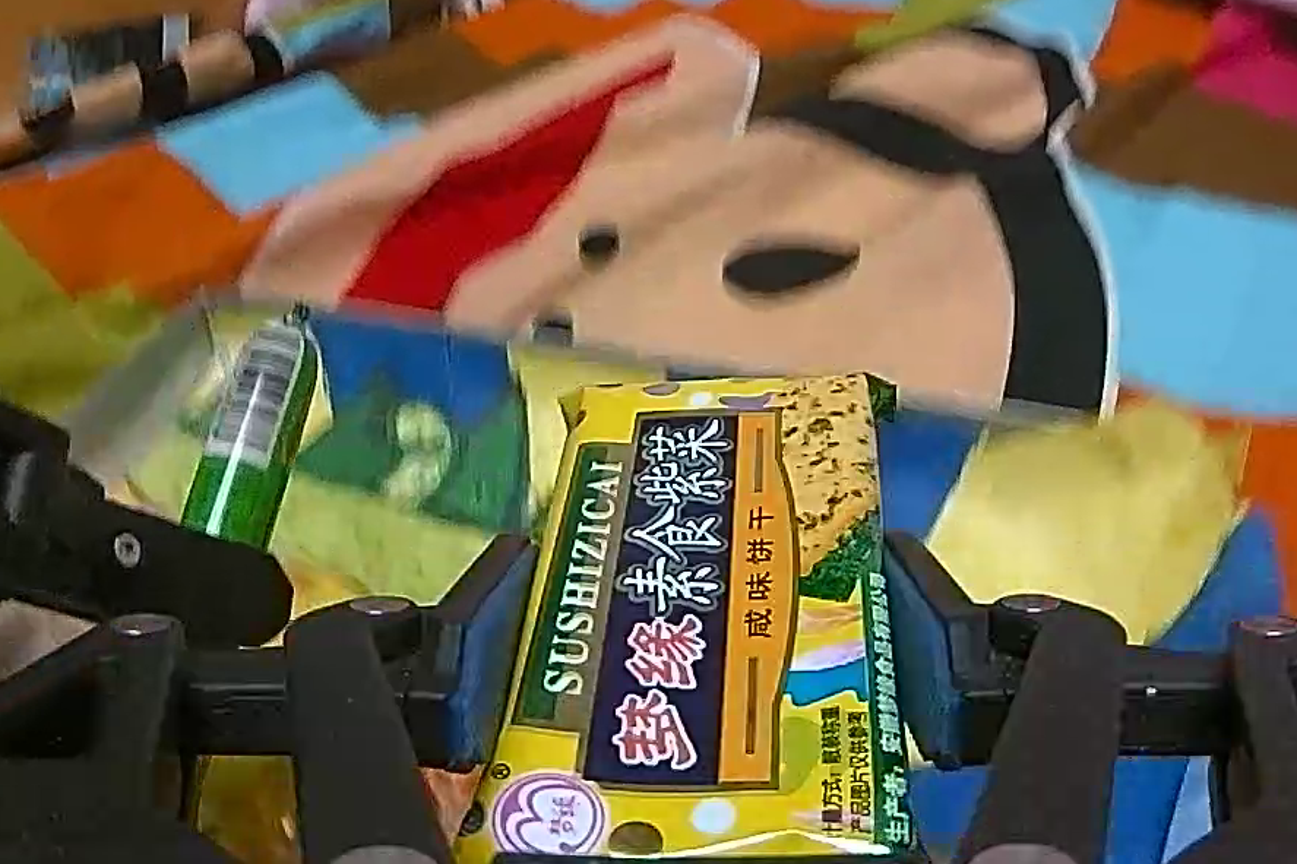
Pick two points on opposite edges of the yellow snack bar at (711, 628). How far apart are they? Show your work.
True size ~ 4.0 cm
Edge pixels: (524, 636), (887, 621)
Size in the image = sqrt((887 - 524)**2 + (636 - 621)**2) = 363 px
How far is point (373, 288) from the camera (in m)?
0.387
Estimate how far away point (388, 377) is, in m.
0.360
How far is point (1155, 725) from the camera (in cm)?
8.5
